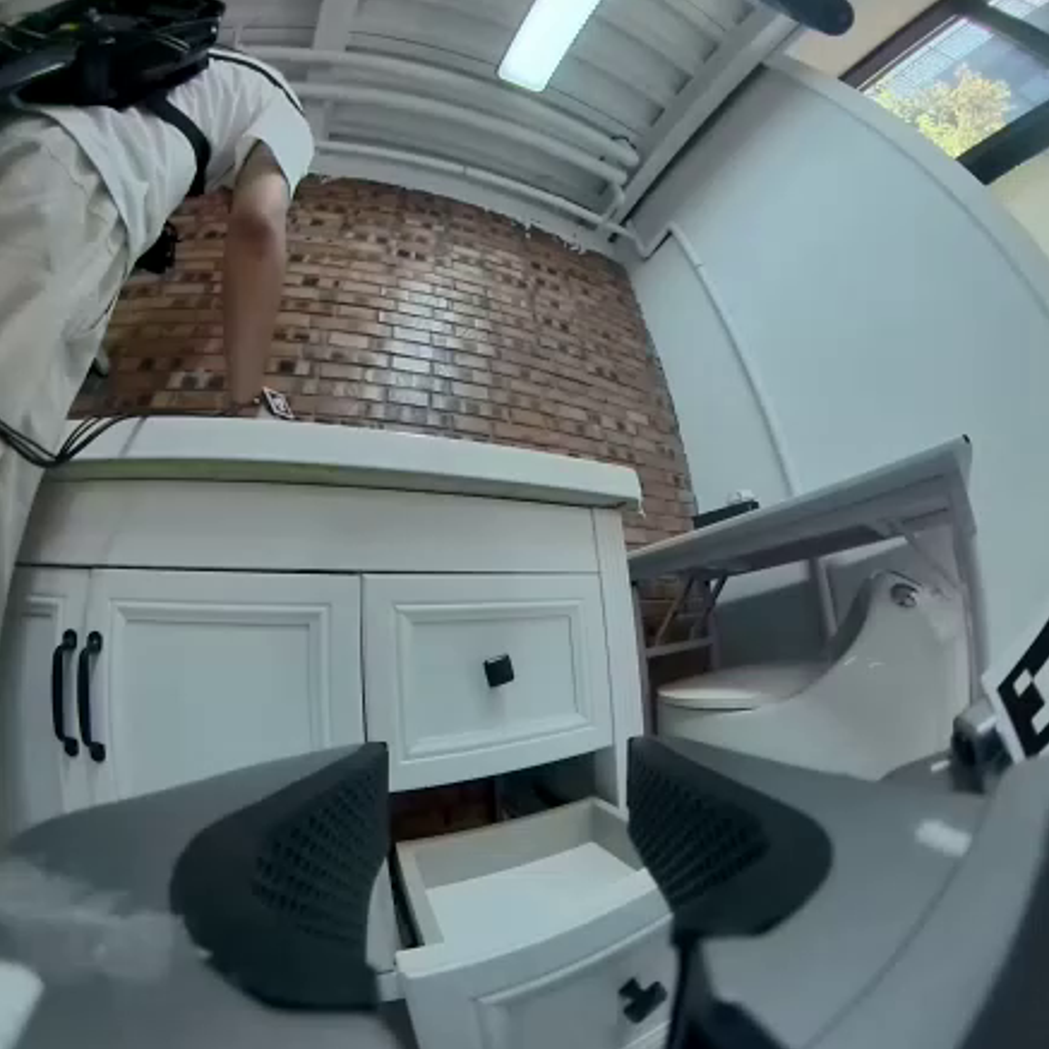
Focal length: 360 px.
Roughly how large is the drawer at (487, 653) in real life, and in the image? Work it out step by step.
Real span ≈ 21.5 cm
Edge pixels: (487, 578), (489, 775)
Span in the image = √((489 − 487)² + (775 − 578)²) = 197 px
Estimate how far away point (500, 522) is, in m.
0.421
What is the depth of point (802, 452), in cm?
84.1
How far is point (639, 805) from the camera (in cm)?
7.9
